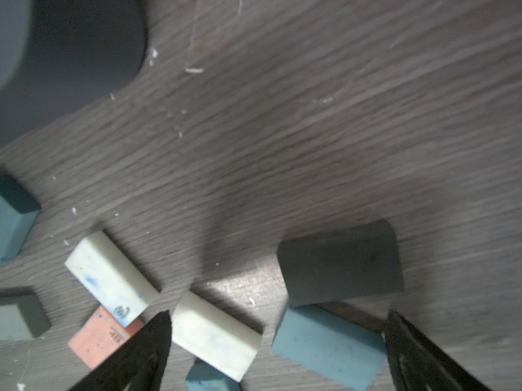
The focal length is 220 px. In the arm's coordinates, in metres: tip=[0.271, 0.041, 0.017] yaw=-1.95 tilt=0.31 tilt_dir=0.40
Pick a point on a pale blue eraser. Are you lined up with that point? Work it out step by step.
Pale blue eraser: at (326, 345)
Spot straight below the gripper: (284, 319)
Error right in the image ≈ 0.019 m
Error up in the image ≈ -0.010 m
Image right, in the arm's axes = (cos(yaw), sin(yaw)) = (cos(-1.95), sin(-1.95)) = (-0.370, -0.929)
Image up, in the arm's axes = (-sin(yaw), cos(yaw)) = (0.929, -0.370)
Move = error right × image right + error up × image up = 0.019 × (-0.370, -0.929) + (-0.010) × (0.929, -0.370) = (-0.016, -0.014) m
Target = tip + move = (0.271, 0.041) + (-0.016, -0.014) = (0.255, 0.027) m
Distance to move = √((-0.016)² + (-0.014)²) = 0.021 m
Lined up (within 0.02 m)? 0.021 ≥ 0.02, so no
